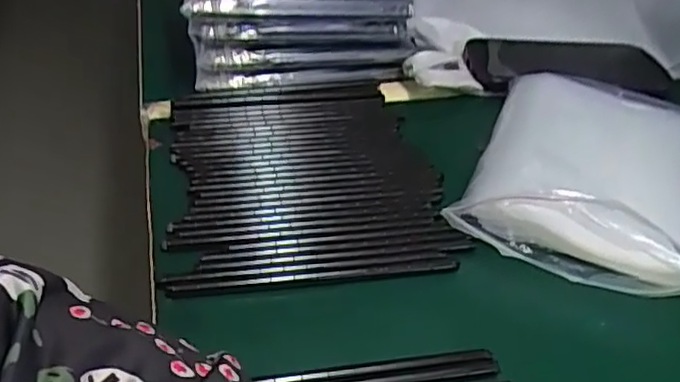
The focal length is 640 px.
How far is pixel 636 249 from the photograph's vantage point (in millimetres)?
400

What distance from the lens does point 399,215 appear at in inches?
17.42

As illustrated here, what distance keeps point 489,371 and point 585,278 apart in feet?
0.310

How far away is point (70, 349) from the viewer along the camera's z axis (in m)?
0.171

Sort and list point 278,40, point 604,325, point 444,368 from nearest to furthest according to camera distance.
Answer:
1. point 444,368
2. point 604,325
3. point 278,40

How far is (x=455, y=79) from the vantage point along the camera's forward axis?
57.9 cm

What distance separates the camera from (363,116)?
0.543 m

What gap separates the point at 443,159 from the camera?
19.38 inches

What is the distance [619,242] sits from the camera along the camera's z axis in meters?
0.399

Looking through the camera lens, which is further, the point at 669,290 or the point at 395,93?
the point at 395,93

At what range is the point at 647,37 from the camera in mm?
699

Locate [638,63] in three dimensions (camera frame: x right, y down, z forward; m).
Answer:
(0.271, -0.116, 0.635)

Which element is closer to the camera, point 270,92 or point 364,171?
point 364,171

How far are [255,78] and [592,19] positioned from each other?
1.407 feet

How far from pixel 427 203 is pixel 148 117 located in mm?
243

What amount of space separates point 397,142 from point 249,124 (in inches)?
4.73

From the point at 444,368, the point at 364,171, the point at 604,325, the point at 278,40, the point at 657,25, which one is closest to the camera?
the point at 444,368

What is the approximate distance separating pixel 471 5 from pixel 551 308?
1.682 feet

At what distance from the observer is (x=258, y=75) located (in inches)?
22.13

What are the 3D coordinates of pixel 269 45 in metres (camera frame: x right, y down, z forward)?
(-0.061, -0.124, 0.555)

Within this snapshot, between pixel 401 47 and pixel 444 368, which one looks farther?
pixel 401 47

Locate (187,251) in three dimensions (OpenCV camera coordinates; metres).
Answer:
(-0.095, 0.038, 0.393)

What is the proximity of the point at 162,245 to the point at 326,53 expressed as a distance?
0.254 m
